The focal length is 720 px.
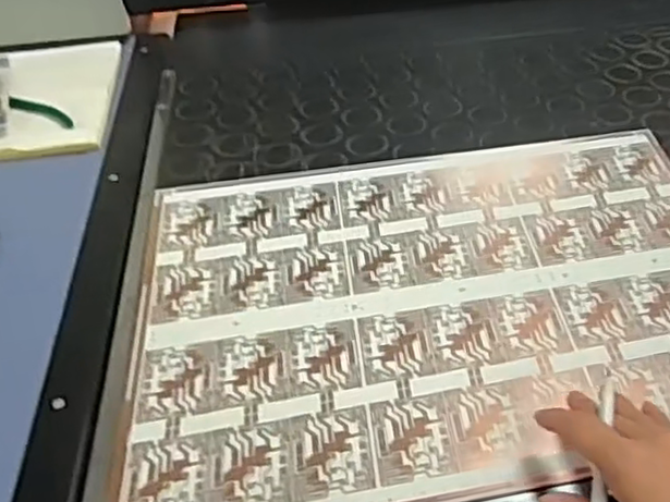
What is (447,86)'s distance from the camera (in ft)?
2.746

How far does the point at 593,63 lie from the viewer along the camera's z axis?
0.834 m

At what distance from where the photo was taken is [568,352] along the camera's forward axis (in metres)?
0.514

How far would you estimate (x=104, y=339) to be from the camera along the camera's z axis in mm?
593

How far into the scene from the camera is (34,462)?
1.692ft

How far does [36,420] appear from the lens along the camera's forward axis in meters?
0.543

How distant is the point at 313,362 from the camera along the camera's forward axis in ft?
1.780

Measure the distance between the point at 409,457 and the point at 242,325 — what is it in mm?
184

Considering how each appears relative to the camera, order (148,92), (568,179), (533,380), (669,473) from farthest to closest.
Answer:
(148,92), (568,179), (533,380), (669,473)

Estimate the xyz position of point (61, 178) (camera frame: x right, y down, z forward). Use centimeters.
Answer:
(-26.3, -7.0, 78.1)

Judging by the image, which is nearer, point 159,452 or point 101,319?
point 159,452

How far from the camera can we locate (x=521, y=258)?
0.599 meters

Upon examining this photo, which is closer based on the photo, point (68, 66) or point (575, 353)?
point (575, 353)

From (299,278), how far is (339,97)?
301 millimetres

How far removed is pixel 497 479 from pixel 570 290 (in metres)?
0.188

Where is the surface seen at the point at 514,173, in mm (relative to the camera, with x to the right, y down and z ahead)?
(176, -75, 685)

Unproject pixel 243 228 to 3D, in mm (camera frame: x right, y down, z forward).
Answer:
(-78, -19, 674)

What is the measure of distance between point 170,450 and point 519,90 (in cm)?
54.5

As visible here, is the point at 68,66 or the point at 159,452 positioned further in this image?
the point at 68,66

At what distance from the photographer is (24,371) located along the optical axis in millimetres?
578

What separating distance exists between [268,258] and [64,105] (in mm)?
360

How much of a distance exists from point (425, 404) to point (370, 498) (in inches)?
3.16

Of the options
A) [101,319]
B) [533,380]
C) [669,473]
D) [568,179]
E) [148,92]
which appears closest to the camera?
[669,473]
